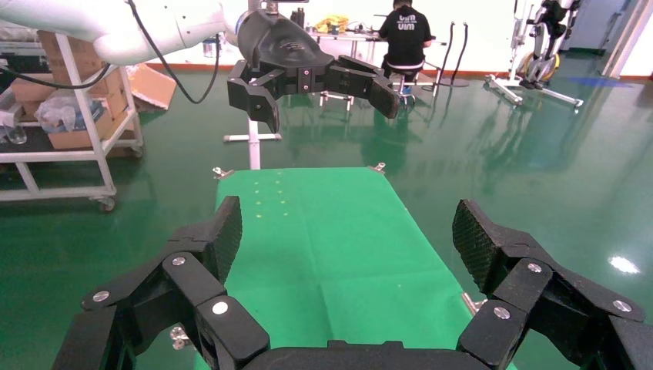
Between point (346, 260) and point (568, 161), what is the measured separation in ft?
9.602

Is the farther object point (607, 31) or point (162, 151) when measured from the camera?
point (607, 31)

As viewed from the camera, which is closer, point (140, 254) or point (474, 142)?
point (140, 254)

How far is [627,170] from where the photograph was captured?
9.207 feet

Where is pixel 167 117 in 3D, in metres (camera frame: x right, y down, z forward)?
(-1.526, -0.674, 3.165)

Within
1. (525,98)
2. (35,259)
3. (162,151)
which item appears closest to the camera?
(35,259)

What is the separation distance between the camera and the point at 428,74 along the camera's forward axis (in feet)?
15.605

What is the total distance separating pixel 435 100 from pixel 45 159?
3779mm

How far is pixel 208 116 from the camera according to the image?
3.187 m

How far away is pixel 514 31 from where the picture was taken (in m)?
4.485

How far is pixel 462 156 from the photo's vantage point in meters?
2.933

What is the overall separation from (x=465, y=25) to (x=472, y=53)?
0.410 m

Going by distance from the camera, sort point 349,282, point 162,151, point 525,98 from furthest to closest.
point 525,98
point 162,151
point 349,282

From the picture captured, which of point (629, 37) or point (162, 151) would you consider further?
point (629, 37)

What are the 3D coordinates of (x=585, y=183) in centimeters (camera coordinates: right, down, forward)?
(201.9, -3.9, 261.4)

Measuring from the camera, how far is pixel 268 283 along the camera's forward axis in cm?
79.4

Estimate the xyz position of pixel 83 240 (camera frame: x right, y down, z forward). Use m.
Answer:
(-1.270, 0.270, 1.723)

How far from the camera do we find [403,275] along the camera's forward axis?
32.16 inches

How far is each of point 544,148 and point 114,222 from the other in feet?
11.399

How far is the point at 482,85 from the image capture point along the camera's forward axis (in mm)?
4712

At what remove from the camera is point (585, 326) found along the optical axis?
90 mm

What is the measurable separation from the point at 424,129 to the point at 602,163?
1542 mm

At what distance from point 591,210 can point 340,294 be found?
238.8 centimetres
